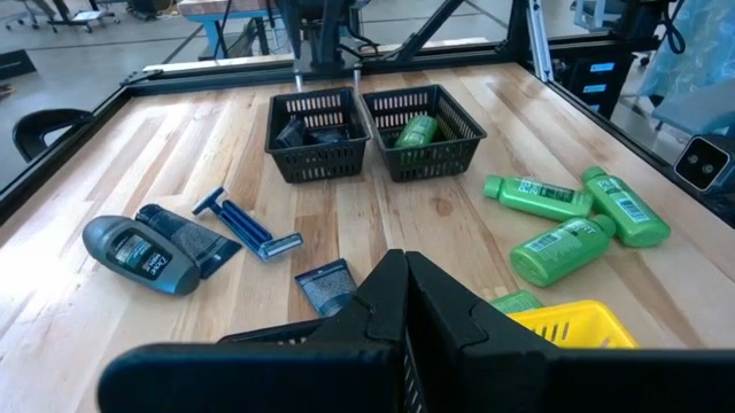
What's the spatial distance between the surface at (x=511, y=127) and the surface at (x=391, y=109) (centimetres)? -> 16.8
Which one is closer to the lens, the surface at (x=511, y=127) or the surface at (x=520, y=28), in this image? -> surface at (x=511, y=127)
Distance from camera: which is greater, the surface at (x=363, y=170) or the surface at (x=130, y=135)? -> surface at (x=130, y=135)
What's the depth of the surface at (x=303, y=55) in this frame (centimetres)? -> 69.5
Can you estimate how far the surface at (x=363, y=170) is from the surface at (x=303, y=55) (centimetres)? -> 36.6
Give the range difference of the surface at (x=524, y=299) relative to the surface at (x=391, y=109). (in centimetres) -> -24.4
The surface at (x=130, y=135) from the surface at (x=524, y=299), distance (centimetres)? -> 58.0
